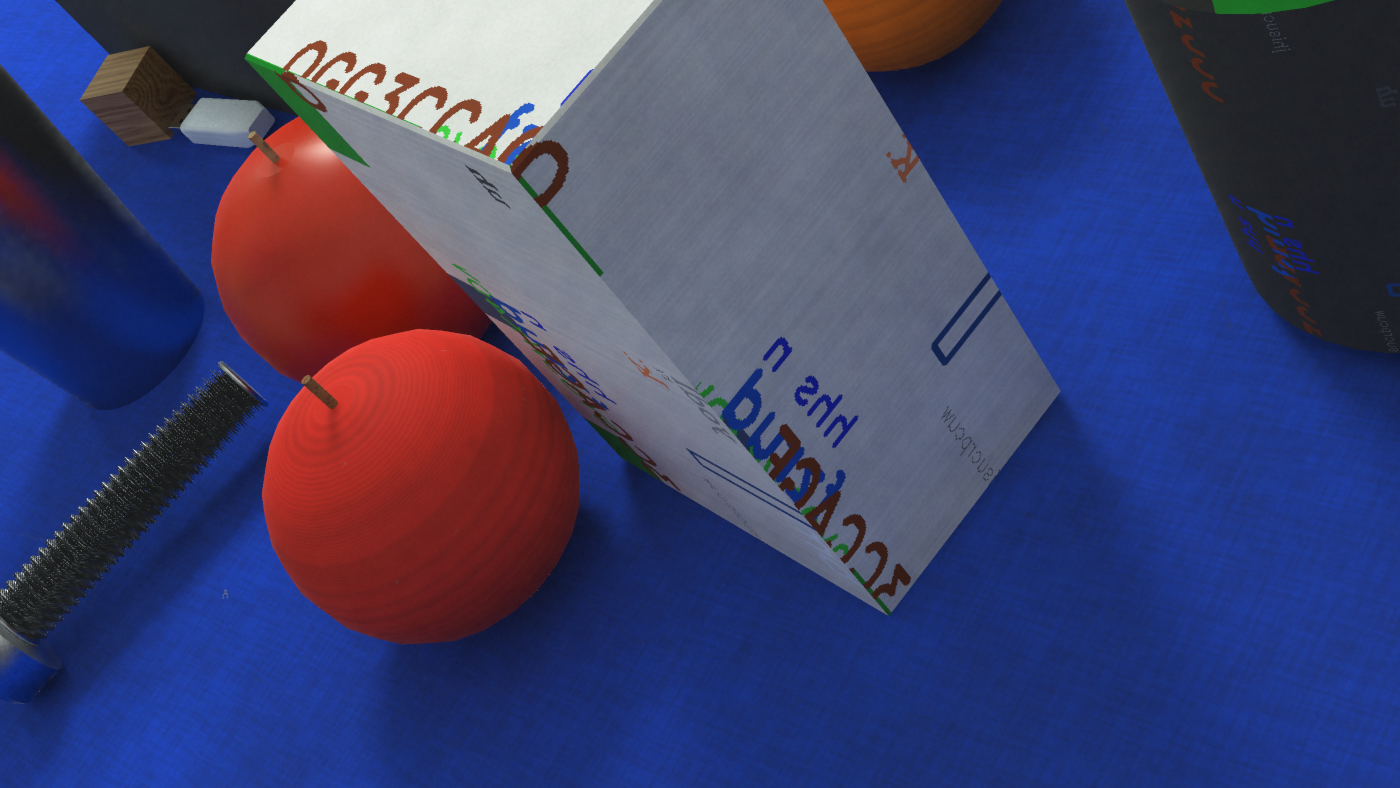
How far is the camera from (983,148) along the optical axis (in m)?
0.458

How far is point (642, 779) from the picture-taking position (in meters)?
0.394

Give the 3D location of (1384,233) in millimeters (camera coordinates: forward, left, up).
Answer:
(327, -126, 30)

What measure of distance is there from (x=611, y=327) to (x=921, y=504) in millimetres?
88

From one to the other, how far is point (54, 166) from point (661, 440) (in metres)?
0.252

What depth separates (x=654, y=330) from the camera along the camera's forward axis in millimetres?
317

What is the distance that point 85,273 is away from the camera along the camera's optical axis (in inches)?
21.82

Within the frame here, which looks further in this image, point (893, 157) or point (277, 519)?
point (277, 519)

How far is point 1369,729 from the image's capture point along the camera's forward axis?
320 millimetres

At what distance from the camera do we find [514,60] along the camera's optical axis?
30.4cm

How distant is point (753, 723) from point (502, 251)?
0.120 m

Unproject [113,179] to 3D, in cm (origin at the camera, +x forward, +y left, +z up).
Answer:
(69.1, 22.8, 8.3)

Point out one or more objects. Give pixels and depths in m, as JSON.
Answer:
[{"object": "box", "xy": [694, 250], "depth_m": 0.316}, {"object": "USB stick", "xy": [222, 122], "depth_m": 0.652}]

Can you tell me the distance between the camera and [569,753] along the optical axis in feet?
1.342

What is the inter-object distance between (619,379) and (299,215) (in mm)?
135

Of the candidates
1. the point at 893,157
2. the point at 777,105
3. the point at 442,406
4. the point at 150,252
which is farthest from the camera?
the point at 150,252

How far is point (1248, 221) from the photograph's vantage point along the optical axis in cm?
34.8

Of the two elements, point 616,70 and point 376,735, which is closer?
point 616,70
